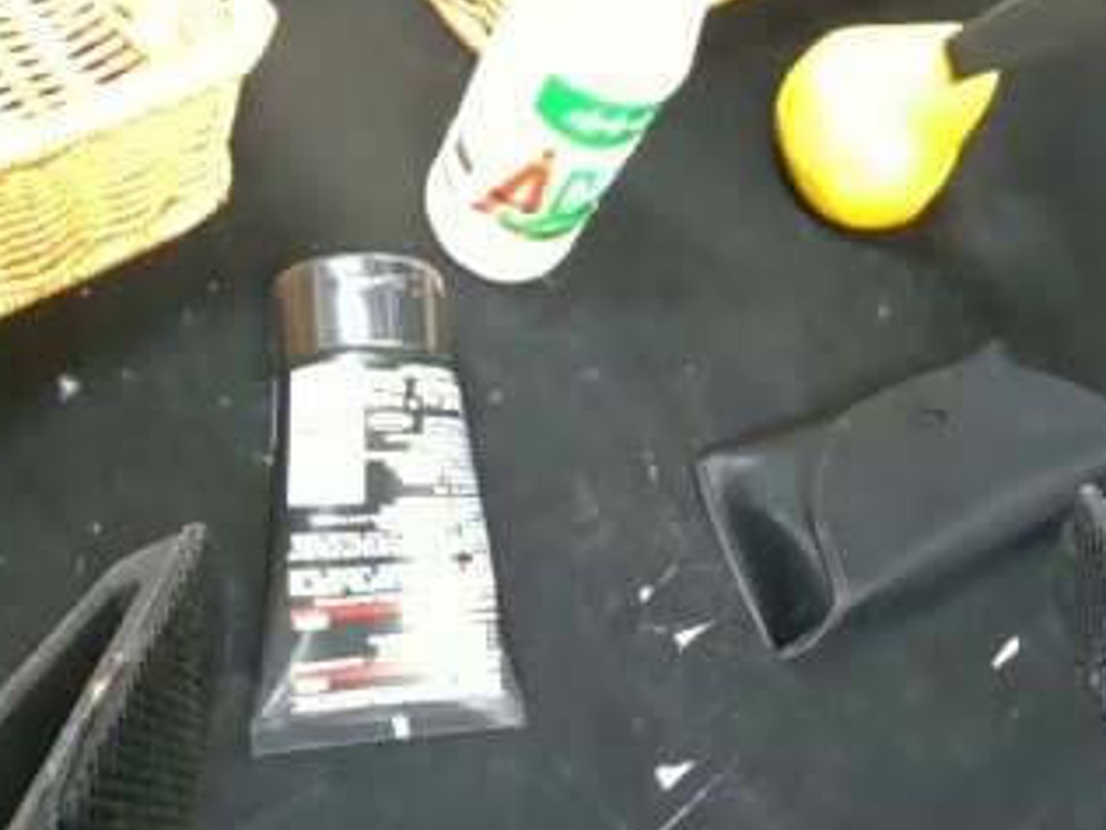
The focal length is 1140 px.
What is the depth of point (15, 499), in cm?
29.1
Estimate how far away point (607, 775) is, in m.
0.33
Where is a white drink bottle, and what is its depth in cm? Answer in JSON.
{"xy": [565, 120], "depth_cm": 30.8}
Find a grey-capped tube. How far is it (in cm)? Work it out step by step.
Location: (379, 506)
Edges: (334, 259), (387, 735)
Size in the image = sqrt((387 - 334)^2 + (735 - 259)^2) = 479 px
Physical size: about 12.7 cm
Distance from the camera = focal length * physical size / size in the image = 1140 * 12.7 / 479 = 30.2 cm
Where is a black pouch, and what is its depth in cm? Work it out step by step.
Location: (922, 488)
Edges: (883, 391), (970, 566)
Size in the image = sqrt((970 - 883)^2 + (566 - 391)^2) = 195 px
Physical size: about 6.7 cm
Distance from the camera = focal length * physical size / size in the image = 1140 * 6.7 / 195 = 39.2 cm
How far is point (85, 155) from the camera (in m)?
0.27
